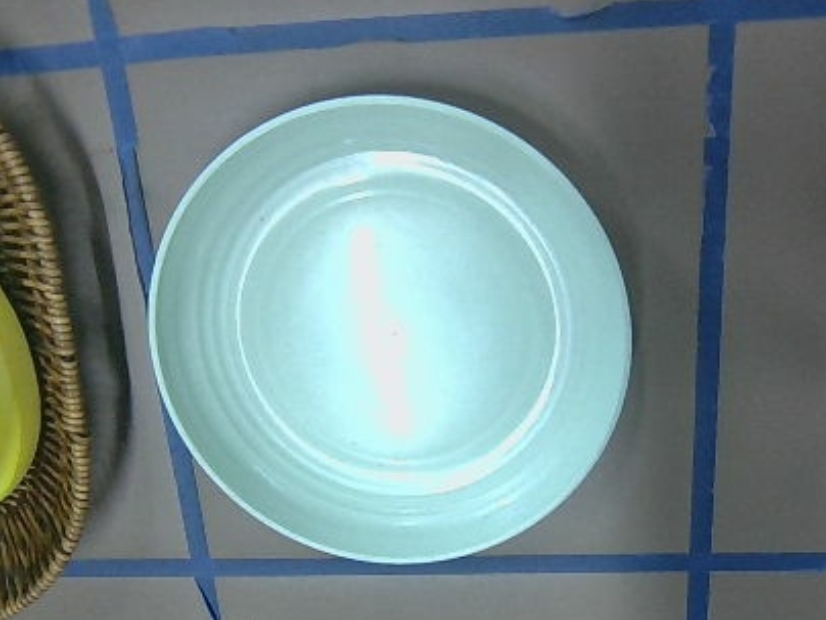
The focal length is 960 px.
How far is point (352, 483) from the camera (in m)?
0.429
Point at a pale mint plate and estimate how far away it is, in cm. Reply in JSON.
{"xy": [389, 305], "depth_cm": 40.0}
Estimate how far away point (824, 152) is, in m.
0.371
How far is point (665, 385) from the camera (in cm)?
41.1
